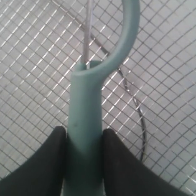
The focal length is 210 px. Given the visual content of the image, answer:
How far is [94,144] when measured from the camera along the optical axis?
0.343ft

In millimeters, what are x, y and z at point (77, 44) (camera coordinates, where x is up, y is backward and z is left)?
(69, -266, 27)

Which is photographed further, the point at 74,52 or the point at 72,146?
the point at 74,52

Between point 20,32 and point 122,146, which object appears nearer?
point 122,146

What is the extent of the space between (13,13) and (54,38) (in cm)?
6.2

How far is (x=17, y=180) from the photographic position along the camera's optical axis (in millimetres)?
70

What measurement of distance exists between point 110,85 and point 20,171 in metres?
0.19

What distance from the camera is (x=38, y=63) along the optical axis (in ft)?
0.84

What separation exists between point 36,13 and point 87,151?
0.22m

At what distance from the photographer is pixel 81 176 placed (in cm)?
10.3

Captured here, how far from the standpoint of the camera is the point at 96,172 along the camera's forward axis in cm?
10.5

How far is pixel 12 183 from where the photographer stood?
0.225ft

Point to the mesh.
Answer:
(5,73)

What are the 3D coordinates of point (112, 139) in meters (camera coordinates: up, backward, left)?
(-0.020, -0.103, -0.007)

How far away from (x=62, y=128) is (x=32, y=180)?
4.7 cm

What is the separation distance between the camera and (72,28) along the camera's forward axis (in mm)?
266

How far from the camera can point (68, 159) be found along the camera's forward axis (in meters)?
0.11

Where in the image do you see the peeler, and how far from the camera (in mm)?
[85,103], 105 mm

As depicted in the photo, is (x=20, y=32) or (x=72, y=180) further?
(x=20, y=32)
